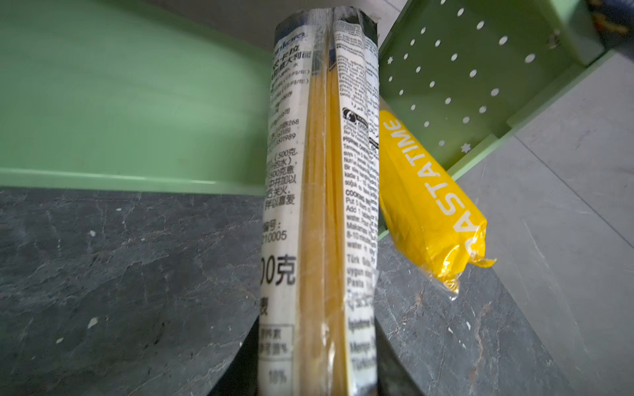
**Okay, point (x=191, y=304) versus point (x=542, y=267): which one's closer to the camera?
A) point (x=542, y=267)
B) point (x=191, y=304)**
B

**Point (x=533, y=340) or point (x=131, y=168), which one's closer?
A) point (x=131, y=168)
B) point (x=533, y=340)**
A

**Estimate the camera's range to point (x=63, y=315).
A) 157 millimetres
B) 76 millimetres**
A

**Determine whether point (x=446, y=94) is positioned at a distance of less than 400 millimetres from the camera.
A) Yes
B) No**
A

